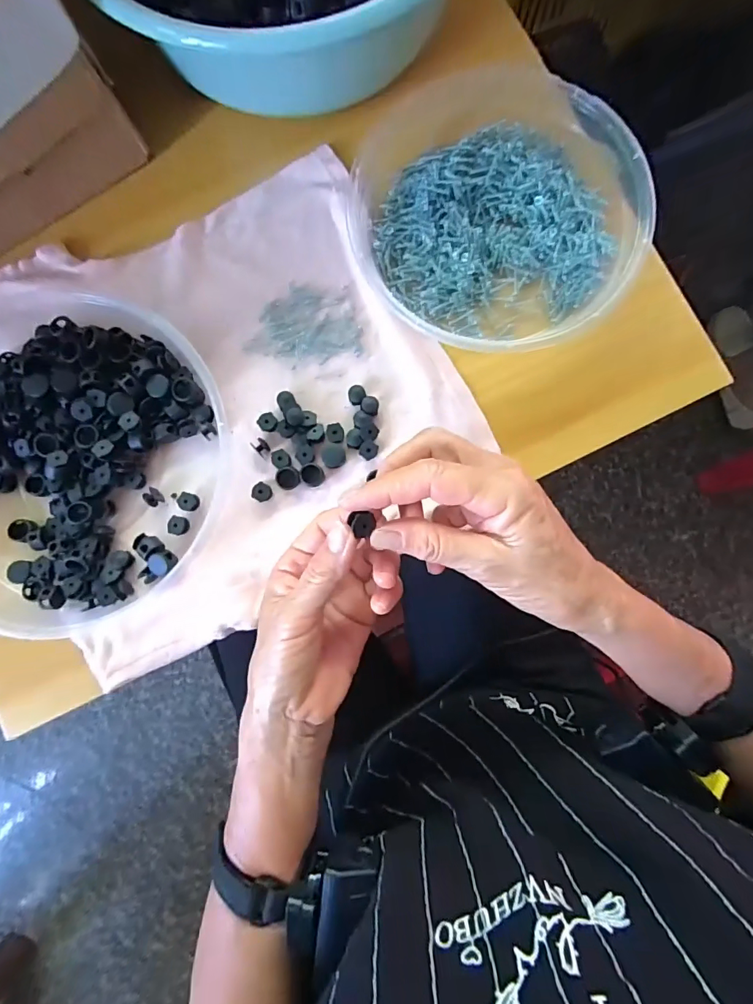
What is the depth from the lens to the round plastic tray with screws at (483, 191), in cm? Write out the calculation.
Edge pixels: (348, 207), (657, 207)
Actual size parallel to the image plane ≈ 22.3 cm
Size in the image = 657 - 348 = 309 px
Focal length ≈ 450 px
Distance from the camera = focal length · actual size / size in the image = 450 · 22.3 / 309 = 32.5 cm
